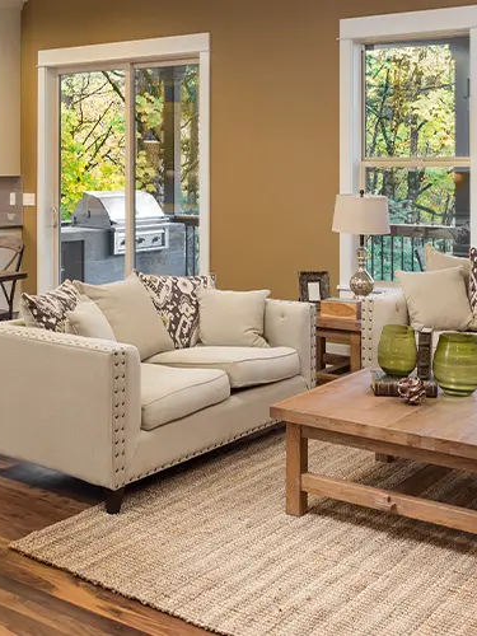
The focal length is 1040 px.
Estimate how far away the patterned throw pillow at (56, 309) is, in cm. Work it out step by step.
Edges: (21, 298), (83, 298)
True size: about 25.8 cm
Size in the image = 83 - 21 = 62 px
Distance = focal length * true size / size in the image = 1040 * 25.8 / 62 = 432.8 cm
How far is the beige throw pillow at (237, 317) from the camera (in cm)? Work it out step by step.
Edges: (199, 317), (263, 317)
True size: about 31.7 cm
Size in the image = 263 - 199 = 64 px
Distance = focal length * true size / size in the image = 1040 * 31.7 / 64 = 515.1 cm
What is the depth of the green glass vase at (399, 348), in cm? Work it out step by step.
Edges: (396, 324), (396, 379)
True size: about 20.8 cm
Size in the image = 379 - 324 = 55 px
Distance = focal length * true size / size in the image = 1040 * 20.8 / 55 = 393.3 cm
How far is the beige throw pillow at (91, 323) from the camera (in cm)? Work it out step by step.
Edges: (68, 331), (113, 331)
True size: about 18.9 cm
Size in the image = 113 - 68 = 45 px
Distance = focal length * true size / size in the image = 1040 * 18.9 / 45 = 436.8 cm
